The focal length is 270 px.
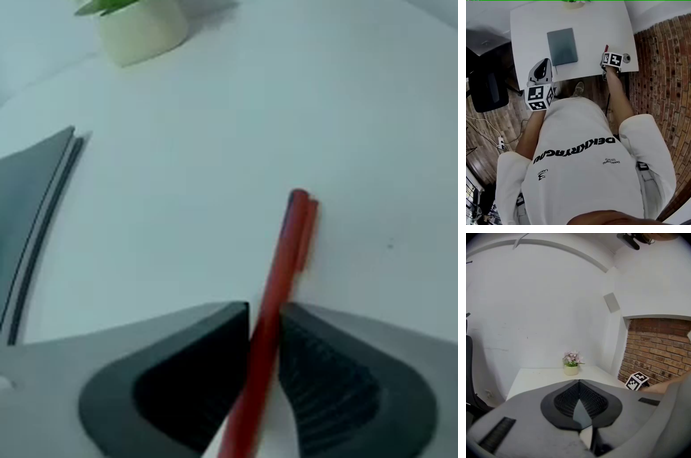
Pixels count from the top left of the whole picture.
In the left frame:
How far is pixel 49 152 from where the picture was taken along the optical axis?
9.73 inches

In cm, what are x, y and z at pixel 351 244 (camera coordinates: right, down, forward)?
(6.0, 0.9, 12.8)

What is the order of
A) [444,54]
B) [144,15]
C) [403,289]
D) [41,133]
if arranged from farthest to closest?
[41,133], [144,15], [444,54], [403,289]

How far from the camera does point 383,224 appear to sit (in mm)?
126

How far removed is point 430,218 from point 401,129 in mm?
68

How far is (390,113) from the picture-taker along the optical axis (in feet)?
0.509

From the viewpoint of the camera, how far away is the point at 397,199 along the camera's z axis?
0.421 ft

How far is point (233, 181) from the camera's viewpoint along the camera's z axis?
0.561 feet

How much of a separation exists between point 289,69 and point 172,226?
0.177 meters

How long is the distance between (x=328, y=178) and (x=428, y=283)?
0.079 meters

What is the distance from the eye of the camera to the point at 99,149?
9.57 inches

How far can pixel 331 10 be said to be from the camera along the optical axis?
0.263 metres

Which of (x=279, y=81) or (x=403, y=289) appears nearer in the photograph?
(x=403, y=289)

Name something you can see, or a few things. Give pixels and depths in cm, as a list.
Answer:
- red pen [283, 258]: 13.0 cm

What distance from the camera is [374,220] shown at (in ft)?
0.421

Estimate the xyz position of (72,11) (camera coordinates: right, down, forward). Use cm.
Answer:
(-30.0, -36.6, 36.0)

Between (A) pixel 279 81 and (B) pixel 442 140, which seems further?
(A) pixel 279 81

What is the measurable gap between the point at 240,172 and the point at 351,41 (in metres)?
0.193
